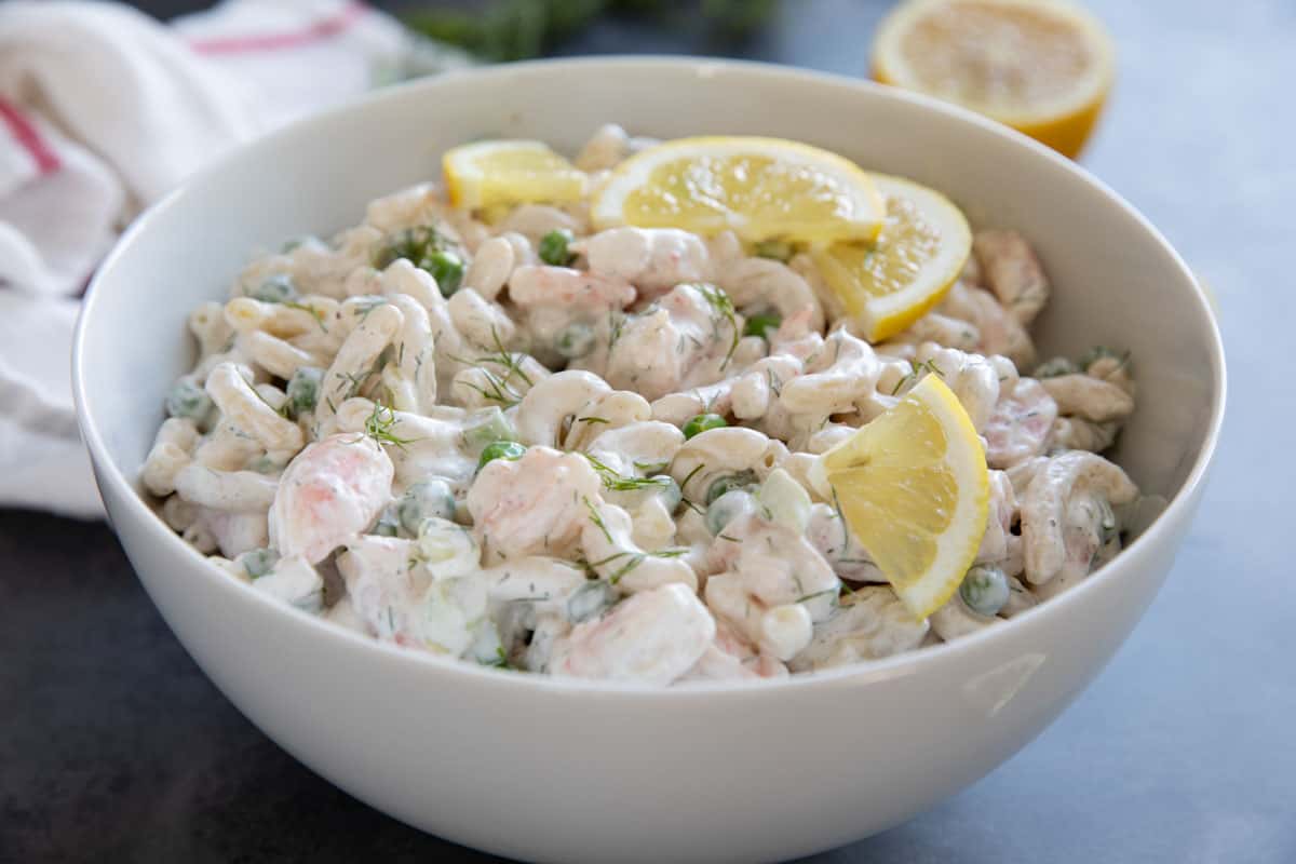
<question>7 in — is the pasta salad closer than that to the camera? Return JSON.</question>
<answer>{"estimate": false}</answer>
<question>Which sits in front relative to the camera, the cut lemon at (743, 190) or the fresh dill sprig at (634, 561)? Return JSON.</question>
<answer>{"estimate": "fresh dill sprig"}</answer>
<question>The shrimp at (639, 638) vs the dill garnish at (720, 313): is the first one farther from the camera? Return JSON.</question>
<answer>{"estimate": false}</answer>
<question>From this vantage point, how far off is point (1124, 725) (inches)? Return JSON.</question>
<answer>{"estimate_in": 18.3}</answer>
